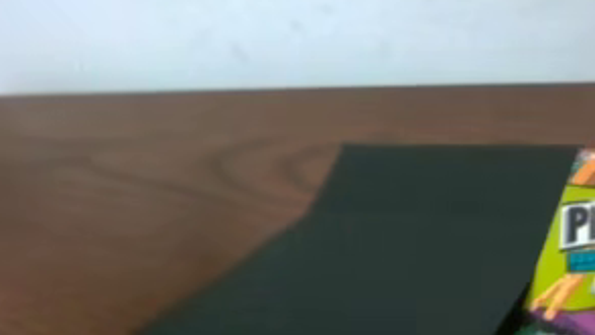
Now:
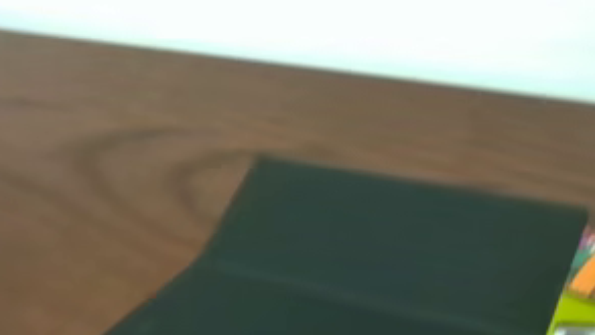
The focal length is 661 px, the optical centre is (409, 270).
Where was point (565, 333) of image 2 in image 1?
[569, 207]
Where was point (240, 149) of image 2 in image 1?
[328, 143]
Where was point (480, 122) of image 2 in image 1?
[503, 104]
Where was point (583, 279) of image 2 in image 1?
[579, 176]
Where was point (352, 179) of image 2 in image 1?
[414, 150]
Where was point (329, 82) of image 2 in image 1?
[391, 93]
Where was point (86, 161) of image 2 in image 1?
[214, 165]
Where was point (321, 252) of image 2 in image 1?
[396, 197]
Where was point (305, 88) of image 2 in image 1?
[374, 99]
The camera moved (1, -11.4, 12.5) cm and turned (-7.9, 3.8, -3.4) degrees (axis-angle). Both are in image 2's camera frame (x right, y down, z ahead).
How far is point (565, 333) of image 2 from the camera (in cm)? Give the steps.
In image 1: (569, 207)
Lens distortion: small
Without the rotation = (569, 207) rotated by (7.9, -3.8, 3.4) degrees = (532, 123)
Disparity in y = 123 − 333 = -210 px
Pixels from centre = 123 − 270 = -147 px
Depth = (focal length × move down − pixels from centre × move ahead) ÷ disparity = (661 × (-11.4) − (-147) × 12.5) ÷ (-210) = (-7535.4 − (-1837.5)) ÷ (-210) = -5697.9 ÷ (-210) = 27.1 cm
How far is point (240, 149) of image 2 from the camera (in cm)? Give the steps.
In image 1: (328, 143)
Lens distortion: small
Without the rotation = (328, 143) rotated by (7.9, -3.8, 3.4) degrees = (290, 37)
Disparity in y = 37 − 149 = -112 px
Pixels from centre = 37 − 270 = -233 px
Depth = (focal length × move down − pixels from centre × move ahead) ÷ disparity = (661 × (-11.4) − (-233) × 12.5) ÷ (-112) = (-7535.4 − (-2912.5)) ÷ (-112) = -4622.9 ÷ (-112) = 41.3 cm
